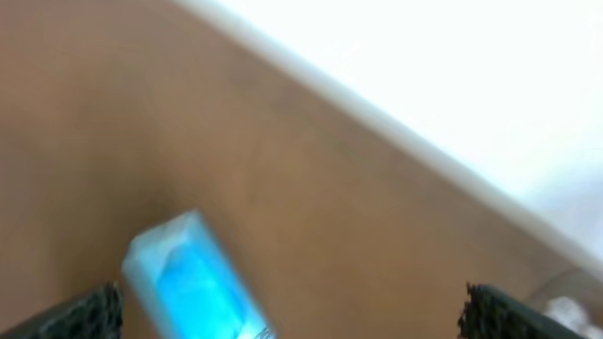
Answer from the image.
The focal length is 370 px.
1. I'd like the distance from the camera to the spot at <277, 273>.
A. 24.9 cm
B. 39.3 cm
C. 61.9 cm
B. 39.3 cm
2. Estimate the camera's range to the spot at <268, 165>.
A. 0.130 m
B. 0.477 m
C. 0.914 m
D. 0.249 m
B. 0.477 m
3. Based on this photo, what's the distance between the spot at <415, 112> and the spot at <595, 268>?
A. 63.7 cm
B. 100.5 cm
A. 63.7 cm
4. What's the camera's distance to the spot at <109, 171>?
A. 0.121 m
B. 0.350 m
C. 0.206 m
B. 0.350 m
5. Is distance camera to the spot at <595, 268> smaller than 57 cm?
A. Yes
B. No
B. No
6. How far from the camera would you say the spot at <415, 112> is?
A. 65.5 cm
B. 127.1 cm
A. 65.5 cm
